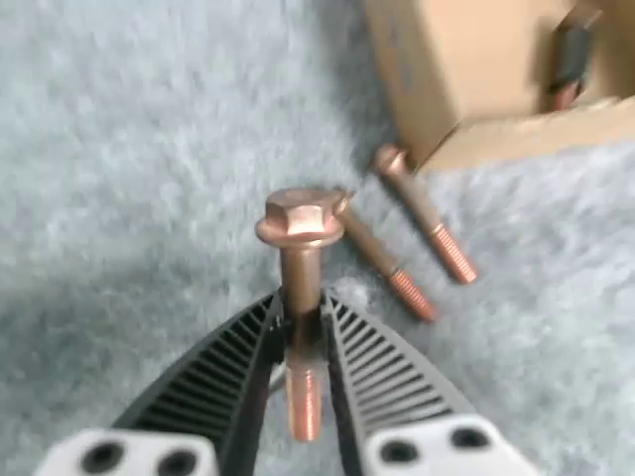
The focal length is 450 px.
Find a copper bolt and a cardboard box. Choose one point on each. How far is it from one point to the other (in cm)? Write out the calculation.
Copper bolt: pixel (389, 163), depth: about 22.0 cm
Cardboard box: pixel (463, 63), depth: about 25.4 cm
Difference in the image plane: about 7.8 cm
Depth difference = 25.4 - 22.0 = 3.4 cm
Straight-line distance = sqrt(difference in the image plane^2 + depth difference^2) = sqrt(7.8^2 + 3.4^2) = 8.5 cm
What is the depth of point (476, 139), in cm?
19.8
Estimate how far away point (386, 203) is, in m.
0.224
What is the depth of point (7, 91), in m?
0.217
